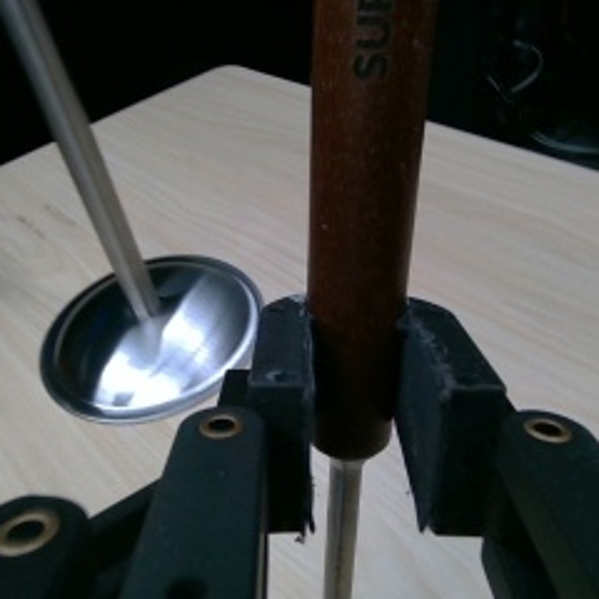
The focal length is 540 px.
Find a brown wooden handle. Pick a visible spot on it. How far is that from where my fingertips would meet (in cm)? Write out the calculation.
Where the fingertips would meet: at (341, 341), depth ≈ 11.2 cm
Brown wooden handle: at (370, 31), depth ≈ 7.2 cm
Forward = object depth − fingertip depth = 7.2 − 11.2 = -4.0 cm
Right of the fingertips ≈ 0.1 cm
Down from the fingertips ≈ -4.4 cm
Total distance = √(forward² + right² + down²) = √((-4.0)² + 0.1² + (-4.4)²) = 5.9 cm
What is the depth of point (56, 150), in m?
0.56
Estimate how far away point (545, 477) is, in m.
0.06
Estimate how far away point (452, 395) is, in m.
0.07
